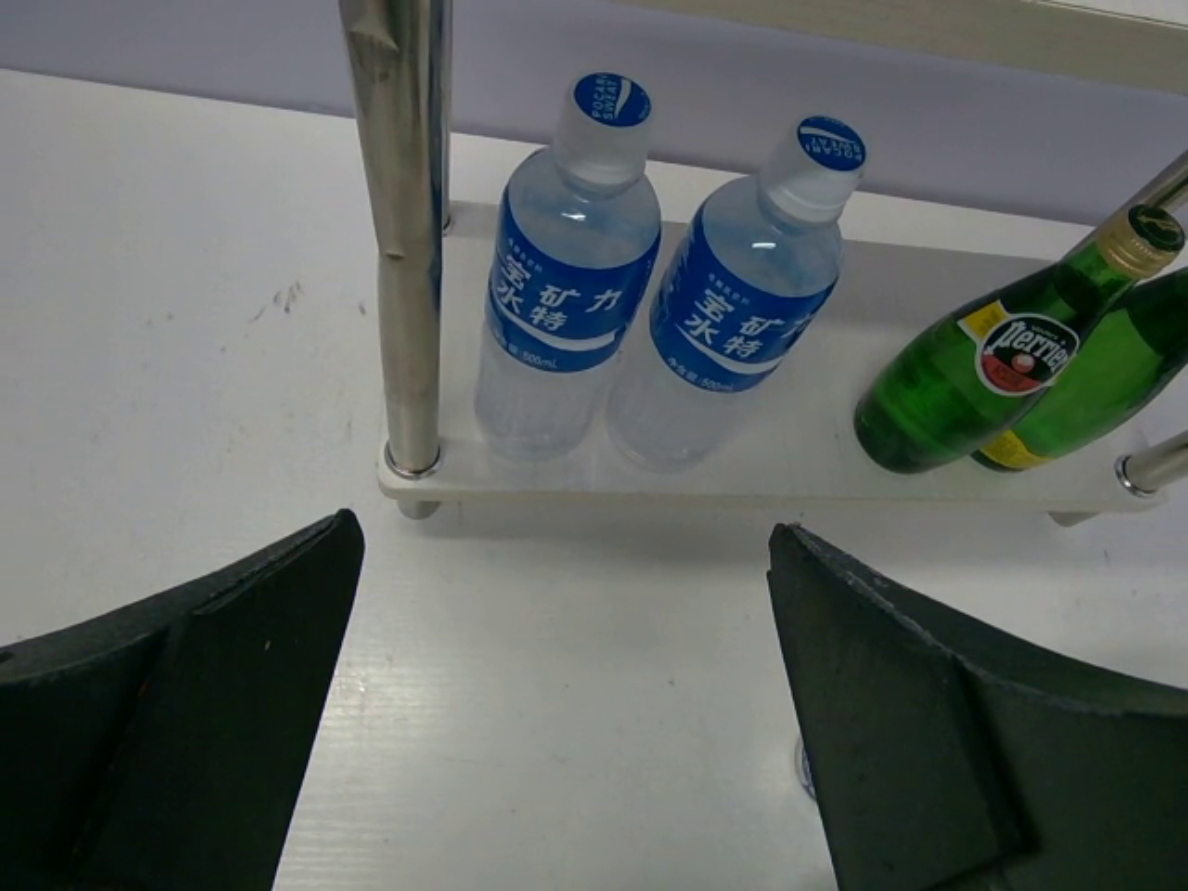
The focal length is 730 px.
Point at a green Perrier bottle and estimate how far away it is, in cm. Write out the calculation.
Pixel: (971, 375)
Opposite edges: (991, 294), (1052, 380)
Apparent size = √((1052 − 991)² + (380 − 294)²) = 105 px
Physical size ≈ 5.0 cm
Depth = focal length × physical size / apparent size = 730 × 5.0 / 105 = 34.8 cm
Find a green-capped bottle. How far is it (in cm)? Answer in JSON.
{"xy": [1136, 351], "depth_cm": 35.1}
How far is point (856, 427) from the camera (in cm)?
44.1
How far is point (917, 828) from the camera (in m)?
0.083
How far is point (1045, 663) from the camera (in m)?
0.079
